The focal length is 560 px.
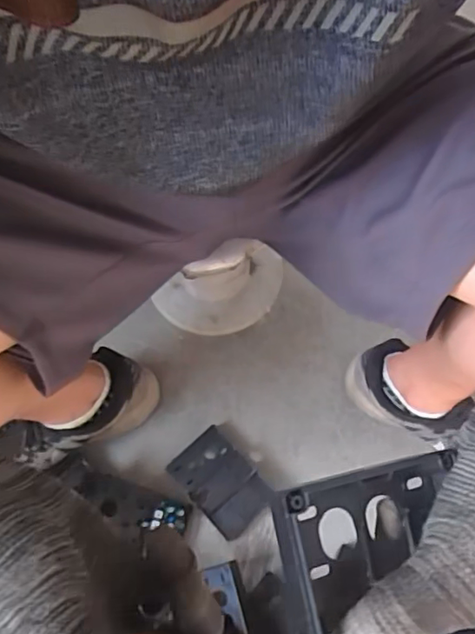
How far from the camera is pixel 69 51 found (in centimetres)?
30.1

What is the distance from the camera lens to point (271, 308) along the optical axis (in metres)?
0.812

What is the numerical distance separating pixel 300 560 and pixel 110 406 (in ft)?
1.645

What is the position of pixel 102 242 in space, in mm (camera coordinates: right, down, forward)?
(-109, -60, 464)

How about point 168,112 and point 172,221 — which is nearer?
point 168,112

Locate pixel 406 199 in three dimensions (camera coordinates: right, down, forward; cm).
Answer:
(12.2, -8.5, 40.7)

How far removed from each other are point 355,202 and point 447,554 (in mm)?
294

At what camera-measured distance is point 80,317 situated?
48.7 cm

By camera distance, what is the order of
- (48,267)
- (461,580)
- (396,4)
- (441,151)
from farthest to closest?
1. (48,267)
2. (441,151)
3. (396,4)
4. (461,580)

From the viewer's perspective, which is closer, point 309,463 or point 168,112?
point 168,112

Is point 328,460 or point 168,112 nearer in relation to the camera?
point 168,112

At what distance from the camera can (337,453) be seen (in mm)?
740

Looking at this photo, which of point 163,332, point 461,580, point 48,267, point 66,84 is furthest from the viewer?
point 163,332

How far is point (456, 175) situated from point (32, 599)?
0.345 metres

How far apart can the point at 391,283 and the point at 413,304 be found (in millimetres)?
25

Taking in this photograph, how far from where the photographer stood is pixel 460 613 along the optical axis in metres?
0.206

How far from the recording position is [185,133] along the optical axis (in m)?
0.349

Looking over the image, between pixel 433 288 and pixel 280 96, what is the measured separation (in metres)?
0.187

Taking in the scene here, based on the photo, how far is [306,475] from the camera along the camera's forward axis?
0.728 metres

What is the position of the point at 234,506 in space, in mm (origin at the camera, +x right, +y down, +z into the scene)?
(-4, 236, 697)

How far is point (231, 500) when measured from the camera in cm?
70.1

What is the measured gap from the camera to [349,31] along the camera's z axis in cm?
29.0

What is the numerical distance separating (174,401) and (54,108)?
1.679ft
